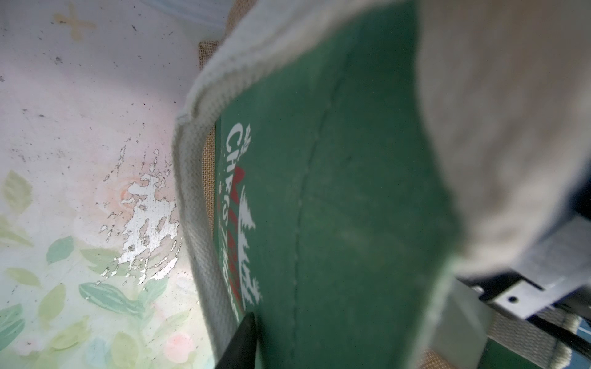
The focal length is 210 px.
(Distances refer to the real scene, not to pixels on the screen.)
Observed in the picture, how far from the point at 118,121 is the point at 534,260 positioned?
0.921 ft

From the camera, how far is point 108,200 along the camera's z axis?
19.4 cm

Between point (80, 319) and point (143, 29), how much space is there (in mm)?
265

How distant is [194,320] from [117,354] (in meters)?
0.08

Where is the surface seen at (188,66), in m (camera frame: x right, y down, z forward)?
(-0.097, -0.113, 0.197)

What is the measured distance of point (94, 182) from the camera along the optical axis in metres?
0.19

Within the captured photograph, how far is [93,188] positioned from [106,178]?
0.51 inches

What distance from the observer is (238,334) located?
0.08m

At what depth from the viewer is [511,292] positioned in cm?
9.2

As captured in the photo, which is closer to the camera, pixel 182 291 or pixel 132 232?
pixel 132 232

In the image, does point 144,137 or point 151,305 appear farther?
point 151,305

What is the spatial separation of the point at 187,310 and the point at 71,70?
249 mm

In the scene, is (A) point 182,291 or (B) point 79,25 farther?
(A) point 182,291

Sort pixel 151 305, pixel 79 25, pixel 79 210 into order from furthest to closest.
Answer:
pixel 151 305, pixel 79 210, pixel 79 25

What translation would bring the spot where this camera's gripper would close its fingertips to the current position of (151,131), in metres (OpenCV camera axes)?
(-0.132, -0.105, 0.101)

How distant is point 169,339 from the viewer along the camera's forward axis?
0.25m

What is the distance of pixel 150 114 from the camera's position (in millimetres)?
193

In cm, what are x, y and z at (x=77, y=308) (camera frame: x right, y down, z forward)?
(-20.9, 10.6, 20.2)

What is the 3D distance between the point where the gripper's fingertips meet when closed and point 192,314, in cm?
22.4

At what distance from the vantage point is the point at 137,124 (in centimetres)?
19.0

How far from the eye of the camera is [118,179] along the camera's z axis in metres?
0.19

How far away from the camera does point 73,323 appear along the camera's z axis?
8.00 inches

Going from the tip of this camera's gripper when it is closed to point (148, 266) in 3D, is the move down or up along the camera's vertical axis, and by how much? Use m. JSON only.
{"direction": "down", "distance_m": 0.024}

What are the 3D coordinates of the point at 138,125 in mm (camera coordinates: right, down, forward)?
(-141, -58, 191)

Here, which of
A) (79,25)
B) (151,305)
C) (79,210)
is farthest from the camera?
(151,305)
